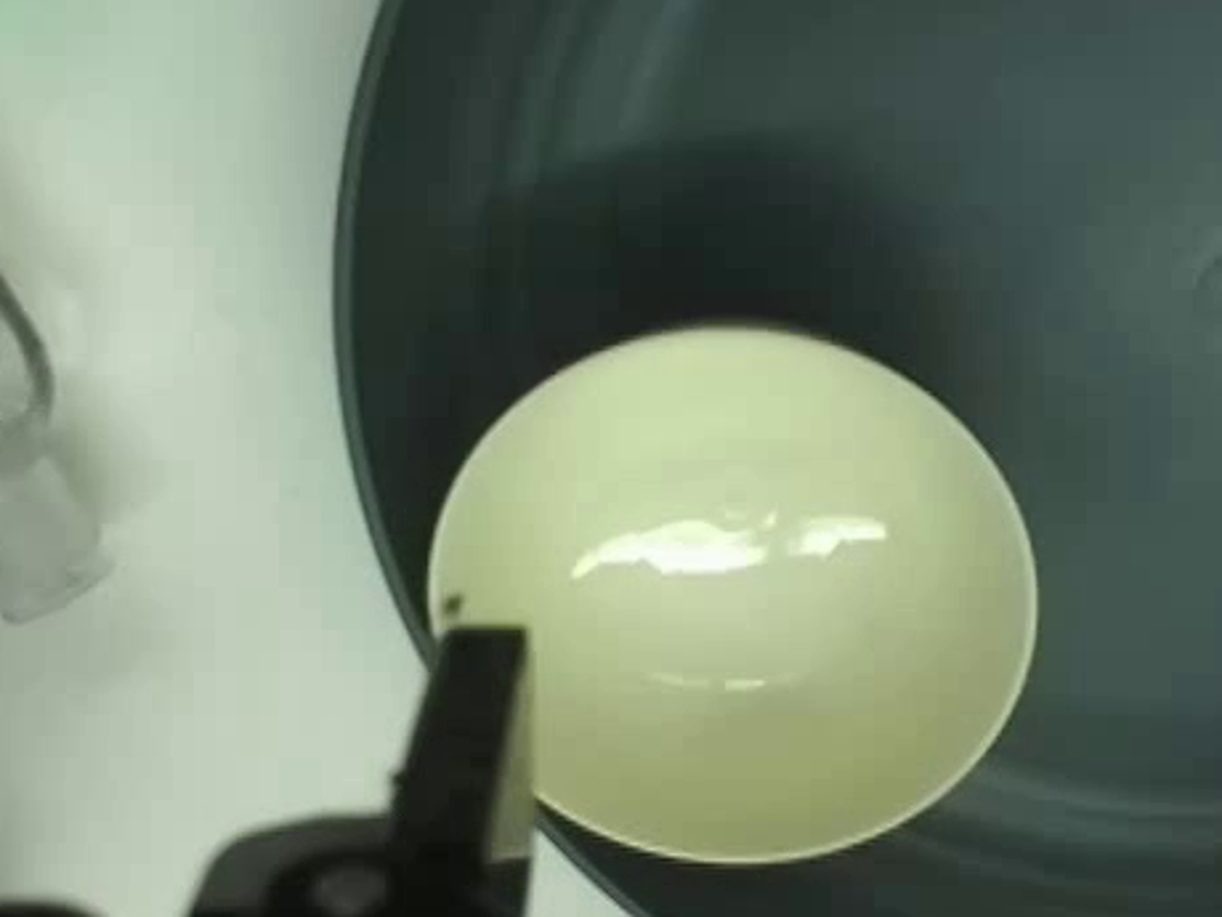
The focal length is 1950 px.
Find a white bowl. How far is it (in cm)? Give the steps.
Position in the image: (734, 596)
Endpoints: (593, 353), (891, 831)
Apparent size = sqrt((891 - 593)^2 + (831 - 353)^2) = 563 px
Physical size: about 8.0 cm
Distance from the camera = focal length * physical size / apparent size = 1950 * 8.0 / 563 = 27.7 cm
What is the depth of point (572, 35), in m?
0.275
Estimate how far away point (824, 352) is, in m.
0.252
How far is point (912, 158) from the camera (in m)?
0.281
